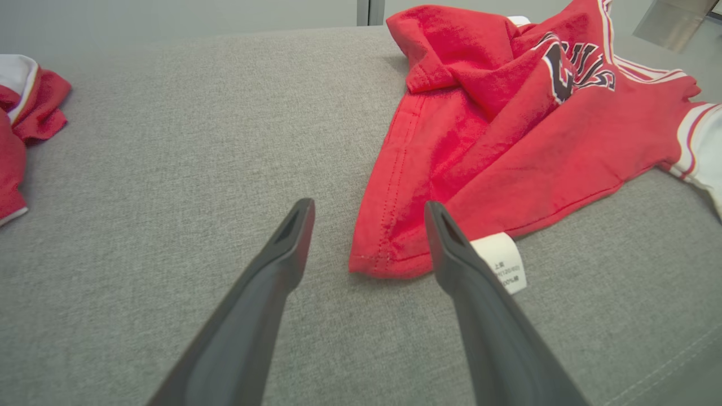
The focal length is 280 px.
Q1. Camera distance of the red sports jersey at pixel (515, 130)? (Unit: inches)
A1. It's about 7.0 in away.

